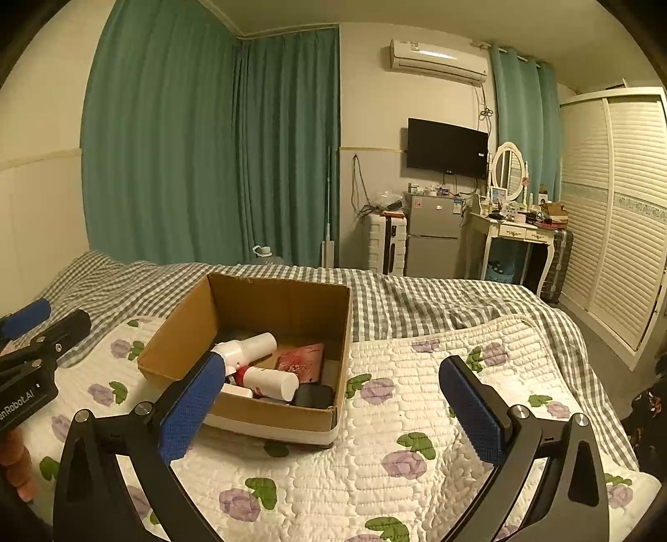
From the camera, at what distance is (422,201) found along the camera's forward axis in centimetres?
170.5

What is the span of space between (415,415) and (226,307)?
1.052 feet

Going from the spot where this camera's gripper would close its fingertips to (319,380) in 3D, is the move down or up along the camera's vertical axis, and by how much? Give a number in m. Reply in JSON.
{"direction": "down", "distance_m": 0.087}

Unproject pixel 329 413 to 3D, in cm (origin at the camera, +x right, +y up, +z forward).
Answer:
(-0.3, -11.2, 19.6)

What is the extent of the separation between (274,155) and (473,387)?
2.39 metres

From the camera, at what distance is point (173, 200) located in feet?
4.26

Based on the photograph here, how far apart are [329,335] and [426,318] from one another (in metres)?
0.18

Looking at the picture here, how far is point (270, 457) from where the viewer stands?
239 millimetres

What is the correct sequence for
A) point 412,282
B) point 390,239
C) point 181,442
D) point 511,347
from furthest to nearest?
point 390,239
point 412,282
point 511,347
point 181,442

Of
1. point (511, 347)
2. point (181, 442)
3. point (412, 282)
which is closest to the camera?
point (181, 442)

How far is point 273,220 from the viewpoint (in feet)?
7.58

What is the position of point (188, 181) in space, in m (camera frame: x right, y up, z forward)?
(-0.955, 0.652, 1.424)

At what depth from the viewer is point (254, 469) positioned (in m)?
0.22

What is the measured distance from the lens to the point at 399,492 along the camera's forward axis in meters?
0.19

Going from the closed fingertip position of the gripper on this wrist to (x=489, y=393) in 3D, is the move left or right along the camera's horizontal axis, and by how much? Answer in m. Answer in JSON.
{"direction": "right", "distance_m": 0.054}

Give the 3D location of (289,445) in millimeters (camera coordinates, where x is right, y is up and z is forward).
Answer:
(-51, -194, 256)

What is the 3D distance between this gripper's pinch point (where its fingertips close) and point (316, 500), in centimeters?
19.4

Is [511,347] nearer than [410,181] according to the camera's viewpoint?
Yes

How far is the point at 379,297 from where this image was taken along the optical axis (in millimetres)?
510

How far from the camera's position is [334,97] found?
1820 millimetres

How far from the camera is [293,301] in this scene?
36.9 cm

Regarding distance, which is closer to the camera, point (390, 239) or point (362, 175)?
point (390, 239)

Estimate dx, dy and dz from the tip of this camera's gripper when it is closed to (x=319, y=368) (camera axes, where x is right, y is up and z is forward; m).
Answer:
(-0.018, -0.076, 0.187)

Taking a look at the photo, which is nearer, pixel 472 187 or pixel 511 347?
pixel 511 347

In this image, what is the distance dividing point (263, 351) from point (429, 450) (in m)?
0.26

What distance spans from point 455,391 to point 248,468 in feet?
0.86

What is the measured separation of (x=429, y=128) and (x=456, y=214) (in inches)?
30.49
